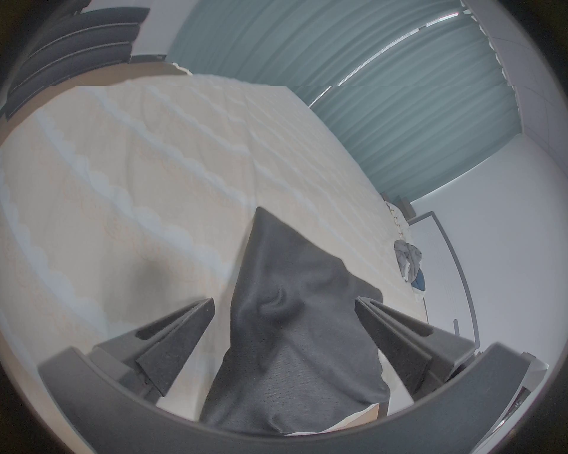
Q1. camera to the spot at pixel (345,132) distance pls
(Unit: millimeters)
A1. 1264

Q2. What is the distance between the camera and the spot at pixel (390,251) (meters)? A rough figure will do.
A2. 0.62

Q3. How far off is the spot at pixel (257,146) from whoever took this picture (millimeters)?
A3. 231

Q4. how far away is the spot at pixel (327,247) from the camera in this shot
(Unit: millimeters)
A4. 250

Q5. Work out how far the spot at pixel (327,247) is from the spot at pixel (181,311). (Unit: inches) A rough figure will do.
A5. 9

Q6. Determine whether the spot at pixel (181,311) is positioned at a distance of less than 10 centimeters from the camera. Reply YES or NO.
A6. YES

